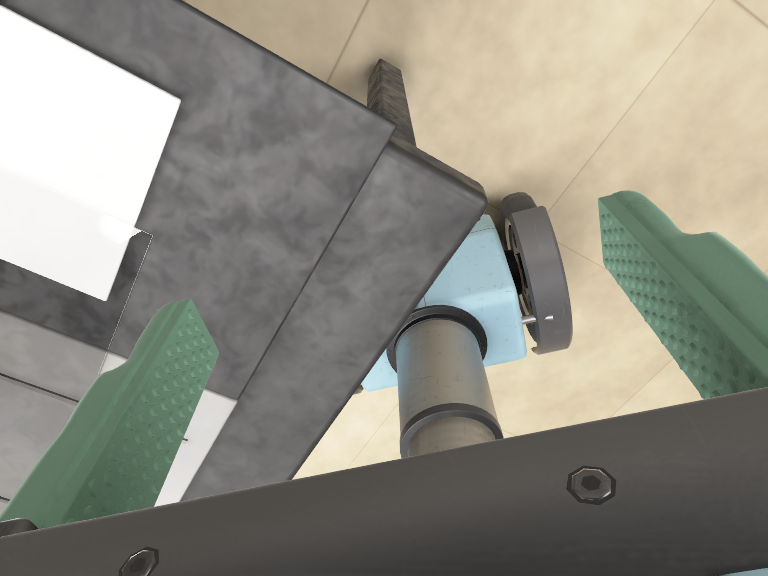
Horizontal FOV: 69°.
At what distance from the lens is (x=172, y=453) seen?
5.01 inches

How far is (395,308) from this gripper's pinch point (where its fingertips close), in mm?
444

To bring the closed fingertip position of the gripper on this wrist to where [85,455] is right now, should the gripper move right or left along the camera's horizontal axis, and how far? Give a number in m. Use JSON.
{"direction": "left", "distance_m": 0.059}

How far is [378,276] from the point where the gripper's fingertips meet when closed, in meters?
0.42

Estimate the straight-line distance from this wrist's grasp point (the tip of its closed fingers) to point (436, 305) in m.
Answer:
0.89

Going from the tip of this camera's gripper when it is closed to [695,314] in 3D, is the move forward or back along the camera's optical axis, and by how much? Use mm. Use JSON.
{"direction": "back", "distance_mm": 56}

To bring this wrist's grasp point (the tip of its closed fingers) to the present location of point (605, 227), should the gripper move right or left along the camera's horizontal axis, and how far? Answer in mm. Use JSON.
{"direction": "right", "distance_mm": 53}

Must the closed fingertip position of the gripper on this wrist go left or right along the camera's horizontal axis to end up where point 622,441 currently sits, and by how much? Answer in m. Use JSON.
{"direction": "right", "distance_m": 0.023}

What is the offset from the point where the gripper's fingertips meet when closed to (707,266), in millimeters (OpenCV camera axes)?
(57, -2, -50)

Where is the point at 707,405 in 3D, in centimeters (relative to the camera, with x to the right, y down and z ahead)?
(3.5, 1.3, 6.1)

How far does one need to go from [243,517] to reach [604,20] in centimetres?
128.9

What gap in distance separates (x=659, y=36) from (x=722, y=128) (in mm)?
269

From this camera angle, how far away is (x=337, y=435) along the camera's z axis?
1.74 metres

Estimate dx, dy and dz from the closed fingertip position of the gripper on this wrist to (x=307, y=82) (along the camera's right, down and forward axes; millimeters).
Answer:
(-66, -169, 311)

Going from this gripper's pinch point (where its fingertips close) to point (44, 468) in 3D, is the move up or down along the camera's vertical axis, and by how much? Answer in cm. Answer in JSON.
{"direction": "down", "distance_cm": 3.6}

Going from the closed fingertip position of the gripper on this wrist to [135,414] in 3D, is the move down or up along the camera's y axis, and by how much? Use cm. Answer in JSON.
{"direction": "down", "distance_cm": 2.9}

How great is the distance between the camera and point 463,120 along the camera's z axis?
1227 millimetres

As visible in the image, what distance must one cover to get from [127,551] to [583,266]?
1.47 meters

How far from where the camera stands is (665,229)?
0.388 ft

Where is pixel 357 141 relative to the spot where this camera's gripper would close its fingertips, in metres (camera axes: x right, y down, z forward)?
(-0.026, -0.127, 0.338)
